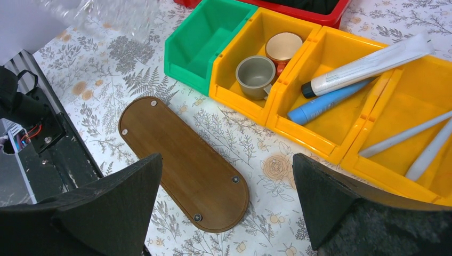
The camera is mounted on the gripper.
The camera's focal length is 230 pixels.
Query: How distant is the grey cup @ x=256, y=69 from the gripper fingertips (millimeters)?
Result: 288
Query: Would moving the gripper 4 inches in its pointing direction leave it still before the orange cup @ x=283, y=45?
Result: yes
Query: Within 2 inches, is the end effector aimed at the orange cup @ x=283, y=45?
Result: no
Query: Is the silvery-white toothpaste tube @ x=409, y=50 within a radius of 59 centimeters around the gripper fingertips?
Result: yes
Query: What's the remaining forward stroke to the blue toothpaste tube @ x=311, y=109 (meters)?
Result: 0.172
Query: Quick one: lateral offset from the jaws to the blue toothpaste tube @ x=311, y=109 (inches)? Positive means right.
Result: 5.1
